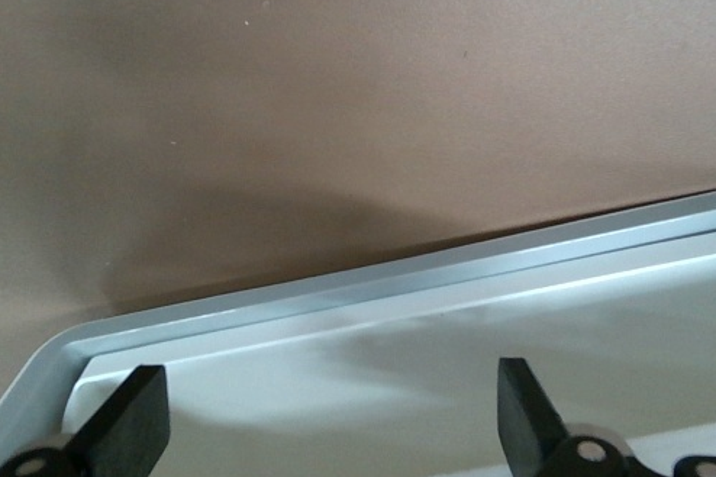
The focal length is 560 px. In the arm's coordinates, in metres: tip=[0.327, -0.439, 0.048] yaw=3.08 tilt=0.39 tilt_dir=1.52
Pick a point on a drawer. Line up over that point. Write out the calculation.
Drawer: at (412, 284)
Spot straight below the gripper: (342, 280)
Offset right in the image: about 0.025 m
Offset up in the image: about -0.001 m
Image right, in the arm's axes = (cos(yaw), sin(yaw)) = (cos(3.08), sin(3.08)) = (-0.998, 0.062)
Image up, in the arm's axes = (-sin(yaw), cos(yaw)) = (-0.062, -0.998)
Move = offset right * image right + offset up * image up = 0.025 * (-0.998, 0.062) + (-0.001) * (-0.062, -0.998) = (-0.025, 0.003) m
Target = tip + move = (0.327, -0.439) + (-0.025, 0.003) = (0.302, -0.436) m
Distance to move = sqrt((-0.025)^2 + 0.003^2) = 0.025 m
Lined up before moving (within 0.02 m)? 0.025 >= 0.02, so no
